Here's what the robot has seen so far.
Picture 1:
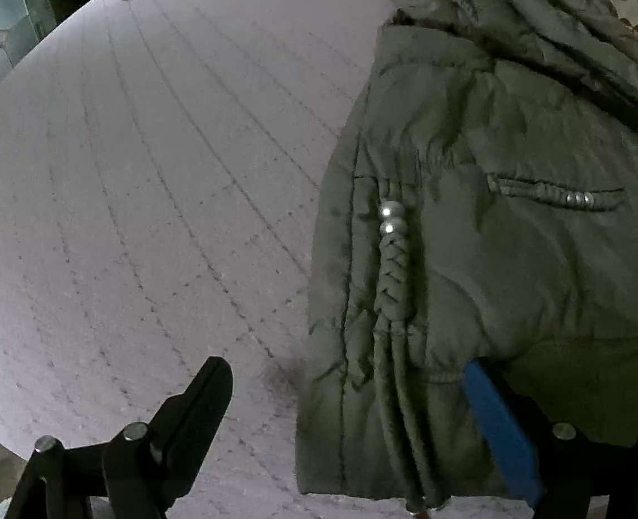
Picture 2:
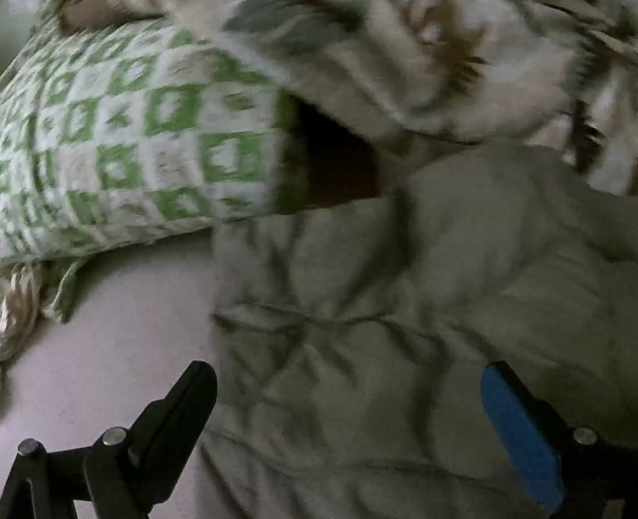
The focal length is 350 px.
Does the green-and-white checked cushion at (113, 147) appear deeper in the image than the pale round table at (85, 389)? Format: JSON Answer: {"value": false}
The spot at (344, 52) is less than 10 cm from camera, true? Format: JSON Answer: {"value": false}
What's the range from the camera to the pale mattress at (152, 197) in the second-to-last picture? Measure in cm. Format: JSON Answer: {"value_cm": 16.7}
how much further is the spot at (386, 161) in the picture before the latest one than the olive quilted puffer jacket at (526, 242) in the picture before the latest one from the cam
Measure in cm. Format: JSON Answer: {"value_cm": 2.2}
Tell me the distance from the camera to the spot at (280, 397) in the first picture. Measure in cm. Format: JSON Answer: {"value_cm": 13.1}
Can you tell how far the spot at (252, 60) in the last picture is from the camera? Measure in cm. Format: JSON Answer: {"value_cm": 21.5}
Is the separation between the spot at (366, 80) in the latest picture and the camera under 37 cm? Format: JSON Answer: {"value": true}
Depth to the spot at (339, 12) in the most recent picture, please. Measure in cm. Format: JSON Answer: {"value_cm": 24.0}
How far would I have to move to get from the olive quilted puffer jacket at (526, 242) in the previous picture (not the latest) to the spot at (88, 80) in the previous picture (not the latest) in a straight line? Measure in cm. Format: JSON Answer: {"value_cm": 35.7}
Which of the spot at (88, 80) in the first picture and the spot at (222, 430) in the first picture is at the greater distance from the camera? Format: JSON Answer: {"value": "spot at (88, 80) in the first picture"}
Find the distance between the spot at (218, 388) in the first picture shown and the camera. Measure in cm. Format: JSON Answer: {"value_cm": 9.9}
